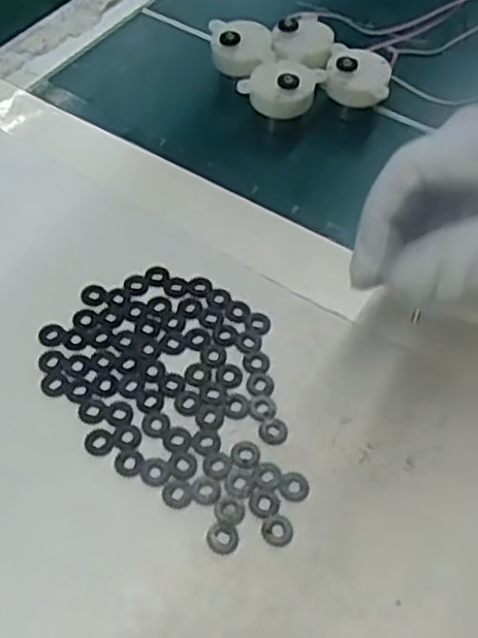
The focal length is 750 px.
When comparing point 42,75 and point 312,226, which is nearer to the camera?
point 312,226

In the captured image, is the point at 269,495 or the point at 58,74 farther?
the point at 58,74

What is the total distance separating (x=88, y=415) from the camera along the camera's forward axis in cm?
28.4

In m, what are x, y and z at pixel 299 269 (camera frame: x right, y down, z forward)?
(0.027, -0.022, 0.330)

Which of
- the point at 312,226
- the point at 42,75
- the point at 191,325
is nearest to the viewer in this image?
the point at 191,325

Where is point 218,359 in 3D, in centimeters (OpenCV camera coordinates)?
(-0.8, 1.6, 30.0)

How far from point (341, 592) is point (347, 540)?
0.017 meters

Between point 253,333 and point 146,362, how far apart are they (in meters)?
0.046

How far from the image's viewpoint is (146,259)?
32.7 cm

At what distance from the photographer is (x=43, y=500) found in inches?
10.42

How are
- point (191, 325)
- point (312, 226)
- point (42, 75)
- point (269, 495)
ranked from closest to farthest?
point (269, 495)
point (191, 325)
point (312, 226)
point (42, 75)

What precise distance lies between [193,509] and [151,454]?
0.084ft

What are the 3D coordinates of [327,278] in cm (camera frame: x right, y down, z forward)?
(3.8, -1.8, 32.7)

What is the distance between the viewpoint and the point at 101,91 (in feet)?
1.289

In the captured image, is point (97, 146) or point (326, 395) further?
point (97, 146)

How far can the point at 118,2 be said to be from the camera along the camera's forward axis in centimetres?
44.1

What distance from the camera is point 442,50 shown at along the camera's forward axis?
1.390 ft

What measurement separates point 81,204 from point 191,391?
11.3 centimetres

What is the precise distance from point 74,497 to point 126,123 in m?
0.200

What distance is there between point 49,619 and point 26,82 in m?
0.277

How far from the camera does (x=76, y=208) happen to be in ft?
1.135

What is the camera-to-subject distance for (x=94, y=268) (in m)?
0.324

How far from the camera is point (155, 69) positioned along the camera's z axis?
0.405 m
